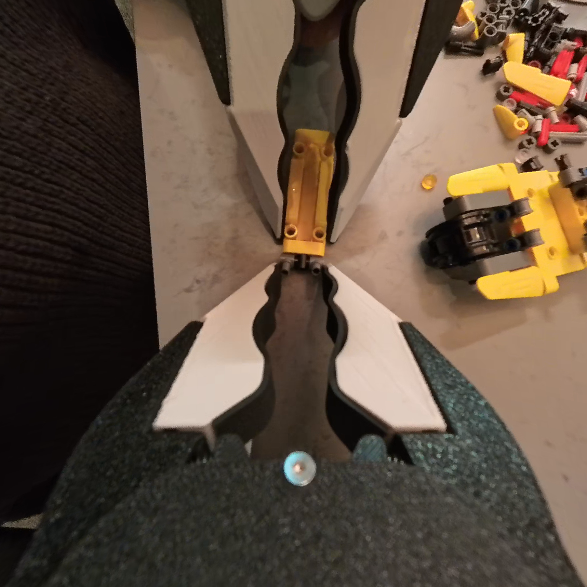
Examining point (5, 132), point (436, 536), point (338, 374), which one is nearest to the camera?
point (436, 536)

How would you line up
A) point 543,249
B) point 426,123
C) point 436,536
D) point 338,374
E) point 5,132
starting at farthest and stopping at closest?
1. point 426,123
2. point 543,249
3. point 5,132
4. point 338,374
5. point 436,536

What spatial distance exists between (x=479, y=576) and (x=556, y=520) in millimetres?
158

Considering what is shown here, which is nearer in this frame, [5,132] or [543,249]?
[5,132]

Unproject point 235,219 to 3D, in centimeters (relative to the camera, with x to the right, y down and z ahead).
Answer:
(-3.3, -4.3, 16.3)

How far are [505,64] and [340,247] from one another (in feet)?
0.48

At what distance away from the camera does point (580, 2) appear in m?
0.16

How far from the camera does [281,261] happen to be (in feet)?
0.51

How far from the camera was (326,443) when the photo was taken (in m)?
0.14

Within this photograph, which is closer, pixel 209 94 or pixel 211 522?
pixel 211 522

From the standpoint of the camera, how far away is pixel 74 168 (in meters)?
0.13

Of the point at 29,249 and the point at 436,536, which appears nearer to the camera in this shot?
the point at 436,536

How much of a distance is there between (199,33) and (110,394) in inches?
7.14

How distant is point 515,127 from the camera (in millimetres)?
151

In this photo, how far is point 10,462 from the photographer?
140 mm

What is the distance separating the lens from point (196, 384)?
7.4 cm

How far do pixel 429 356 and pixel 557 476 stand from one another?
13.3 cm

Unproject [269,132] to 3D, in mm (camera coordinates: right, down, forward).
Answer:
(-9, -67, 115)

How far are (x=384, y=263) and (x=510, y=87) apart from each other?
132 millimetres

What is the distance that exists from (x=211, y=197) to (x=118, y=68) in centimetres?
9.9

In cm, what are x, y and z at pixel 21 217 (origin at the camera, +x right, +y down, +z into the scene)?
(-10.4, -2.9, 11.1)

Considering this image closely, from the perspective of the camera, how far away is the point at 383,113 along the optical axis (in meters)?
0.11

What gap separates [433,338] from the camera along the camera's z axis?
14.8 centimetres
